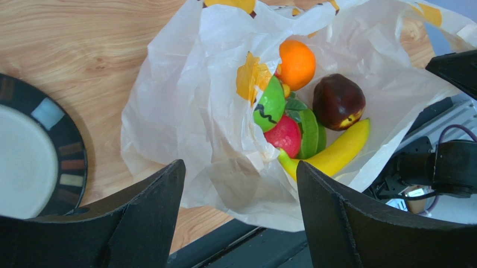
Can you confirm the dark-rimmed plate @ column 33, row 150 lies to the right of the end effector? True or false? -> False.
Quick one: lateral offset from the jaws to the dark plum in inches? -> Right: 5.3 inches.
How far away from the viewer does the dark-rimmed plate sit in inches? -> Around 11.0 inches.
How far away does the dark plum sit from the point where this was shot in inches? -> Around 13.2 inches.
